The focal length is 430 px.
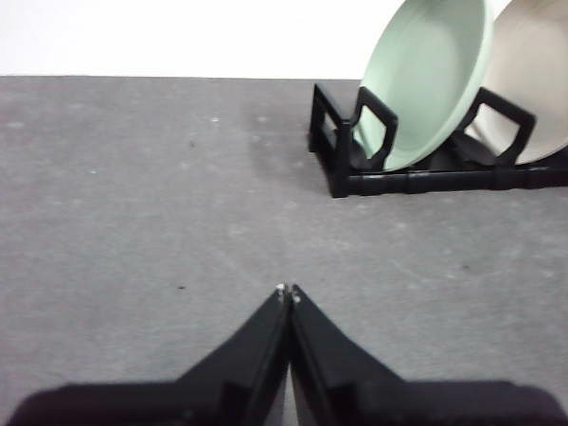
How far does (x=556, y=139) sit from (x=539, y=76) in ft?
0.309

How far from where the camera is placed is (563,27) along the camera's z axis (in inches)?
17.66

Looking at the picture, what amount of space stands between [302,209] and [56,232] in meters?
0.208

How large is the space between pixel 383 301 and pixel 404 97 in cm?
26.4

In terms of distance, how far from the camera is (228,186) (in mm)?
431

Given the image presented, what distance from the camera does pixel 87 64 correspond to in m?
0.699

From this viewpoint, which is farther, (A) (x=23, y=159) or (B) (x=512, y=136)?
(B) (x=512, y=136)

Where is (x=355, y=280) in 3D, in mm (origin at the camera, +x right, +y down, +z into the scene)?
(54, 51, 322)

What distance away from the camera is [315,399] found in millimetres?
84

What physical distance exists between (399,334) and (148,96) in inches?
20.36

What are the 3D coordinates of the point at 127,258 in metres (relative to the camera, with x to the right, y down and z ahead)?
(-0.119, 0.035, 0.328)

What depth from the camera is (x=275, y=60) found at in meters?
0.751

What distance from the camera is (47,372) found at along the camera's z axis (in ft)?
0.801

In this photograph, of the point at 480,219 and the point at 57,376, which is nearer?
the point at 57,376

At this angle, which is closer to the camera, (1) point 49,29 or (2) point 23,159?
(2) point 23,159

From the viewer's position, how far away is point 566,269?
13.57 inches

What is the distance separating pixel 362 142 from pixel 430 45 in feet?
0.398

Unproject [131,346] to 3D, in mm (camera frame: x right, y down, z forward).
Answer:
(-92, 80, 262)

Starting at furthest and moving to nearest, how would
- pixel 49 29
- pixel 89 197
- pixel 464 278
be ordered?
pixel 49 29
pixel 89 197
pixel 464 278

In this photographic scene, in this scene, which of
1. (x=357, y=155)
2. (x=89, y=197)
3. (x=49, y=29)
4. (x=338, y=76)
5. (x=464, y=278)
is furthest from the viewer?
(x=338, y=76)

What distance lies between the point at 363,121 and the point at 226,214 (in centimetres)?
21.6

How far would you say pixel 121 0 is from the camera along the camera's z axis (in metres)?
0.659

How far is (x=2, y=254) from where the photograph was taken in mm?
325
